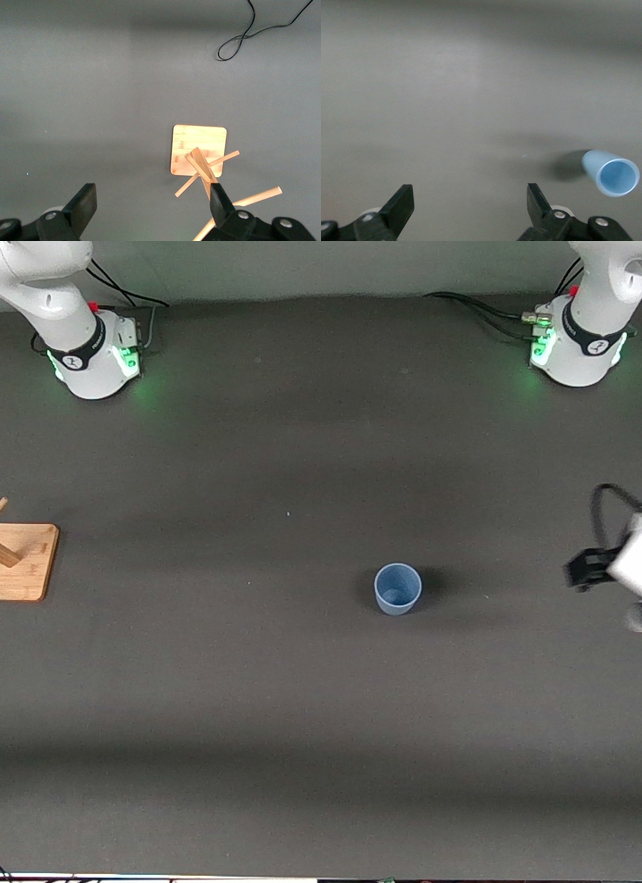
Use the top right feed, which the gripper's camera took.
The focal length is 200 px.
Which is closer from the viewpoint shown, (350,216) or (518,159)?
(518,159)

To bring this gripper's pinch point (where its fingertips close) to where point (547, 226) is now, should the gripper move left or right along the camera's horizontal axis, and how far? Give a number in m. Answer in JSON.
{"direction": "right", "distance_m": 0.042}

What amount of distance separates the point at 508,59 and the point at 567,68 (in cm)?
14.3

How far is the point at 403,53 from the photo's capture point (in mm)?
486

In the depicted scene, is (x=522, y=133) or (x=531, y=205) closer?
(x=531, y=205)

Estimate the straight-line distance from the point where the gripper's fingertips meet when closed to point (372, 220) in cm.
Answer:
7.9

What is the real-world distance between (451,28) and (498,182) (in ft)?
1.337

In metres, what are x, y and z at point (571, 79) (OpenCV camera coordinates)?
(0.213, -0.105, 0.466)

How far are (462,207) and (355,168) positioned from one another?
0.320 m

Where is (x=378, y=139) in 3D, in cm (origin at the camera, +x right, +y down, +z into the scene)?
(-28.3, 4.7, 52.5)

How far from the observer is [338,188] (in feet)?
1.827

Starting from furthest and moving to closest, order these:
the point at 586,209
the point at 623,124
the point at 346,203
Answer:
the point at 346,203 > the point at 586,209 > the point at 623,124

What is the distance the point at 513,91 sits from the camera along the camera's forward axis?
1.575ft

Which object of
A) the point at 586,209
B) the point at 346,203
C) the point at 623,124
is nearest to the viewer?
the point at 623,124

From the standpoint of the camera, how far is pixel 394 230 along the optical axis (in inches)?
4.73

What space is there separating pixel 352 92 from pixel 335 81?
0.054 meters

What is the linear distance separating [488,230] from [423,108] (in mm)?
382

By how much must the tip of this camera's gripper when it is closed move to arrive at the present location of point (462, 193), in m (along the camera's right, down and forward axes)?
(-0.044, 0.130, 0.365)

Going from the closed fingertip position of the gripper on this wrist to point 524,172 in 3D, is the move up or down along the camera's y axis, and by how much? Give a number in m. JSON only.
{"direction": "down", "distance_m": 0.068}

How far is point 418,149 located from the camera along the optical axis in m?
0.520

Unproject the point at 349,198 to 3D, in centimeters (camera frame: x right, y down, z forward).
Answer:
(-38.7, 22.2, 55.9)

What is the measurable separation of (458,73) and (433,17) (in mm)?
146

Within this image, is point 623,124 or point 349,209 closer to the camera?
point 623,124

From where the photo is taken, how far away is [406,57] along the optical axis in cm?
48.7

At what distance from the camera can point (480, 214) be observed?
0.535 metres

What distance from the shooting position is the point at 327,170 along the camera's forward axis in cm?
55.1

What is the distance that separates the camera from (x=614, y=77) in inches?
18.04
